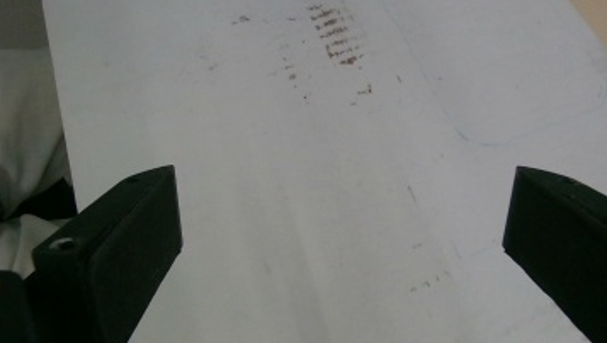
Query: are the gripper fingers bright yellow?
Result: no, they're black
Query: Give the 3D distance separating pixel (221, 201) and the stained sheet located at (330, 170). [centimetres]
Result: 8.6 cm.
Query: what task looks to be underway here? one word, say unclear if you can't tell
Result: unclear
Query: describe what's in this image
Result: Two dark gripper fingers are open above a pale, flat surface with brown scuff marks and a faint blue line, with some light fabric at the left edge.
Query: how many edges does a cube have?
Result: A cube has 12 edges.
Query: Are the camera and pixel (97, 172) more than 44 cm apart? Write 1 for yes and 0 for no.
Result: 0
